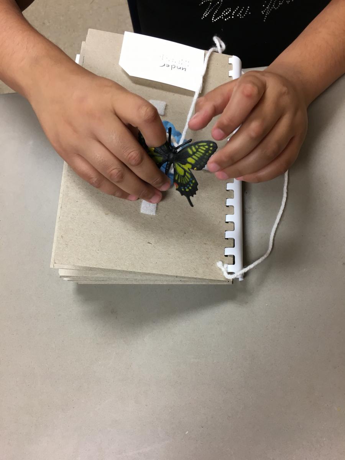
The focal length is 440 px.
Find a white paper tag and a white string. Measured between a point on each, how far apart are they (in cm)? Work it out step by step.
White paper tag: pixel (161, 60), depth: about 42.9 cm
White string: pixel (220, 263), depth: about 39.8 cm
Gap in the image plane: about 20.3 cm
Depth gap = 42.9 - 39.8 = 3.1 cm
Straight-line distance = sqrt(gap in the image plane^2 + depth gap^2) = sqrt(20.3^2 + 3.1^2) = 20.5 cm
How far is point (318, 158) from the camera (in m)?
0.444
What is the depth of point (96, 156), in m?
0.367
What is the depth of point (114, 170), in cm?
36.5
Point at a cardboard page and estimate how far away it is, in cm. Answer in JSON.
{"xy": [124, 221], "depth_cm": 39.6}
